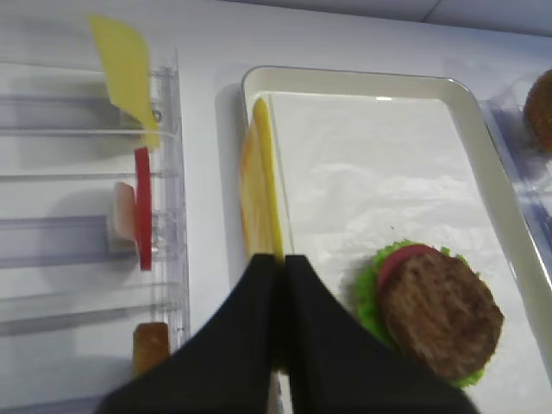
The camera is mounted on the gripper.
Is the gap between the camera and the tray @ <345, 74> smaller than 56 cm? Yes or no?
yes
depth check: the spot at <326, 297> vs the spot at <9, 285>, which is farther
the spot at <9, 285>
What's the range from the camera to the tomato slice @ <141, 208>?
about 25 cm
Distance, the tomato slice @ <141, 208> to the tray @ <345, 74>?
about 25 cm
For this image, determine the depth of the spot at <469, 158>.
about 43 cm
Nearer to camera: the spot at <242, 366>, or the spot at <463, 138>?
the spot at <242, 366>
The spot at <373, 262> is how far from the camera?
about 33 cm
